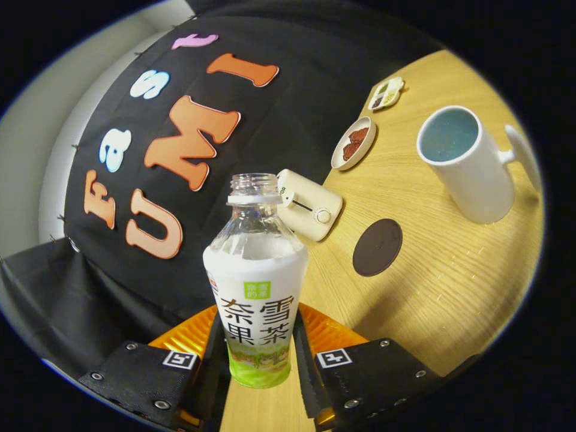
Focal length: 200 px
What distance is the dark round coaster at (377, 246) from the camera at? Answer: 264 mm.
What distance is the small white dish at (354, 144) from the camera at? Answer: 508 mm.
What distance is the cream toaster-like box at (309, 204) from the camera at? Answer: 403 mm.
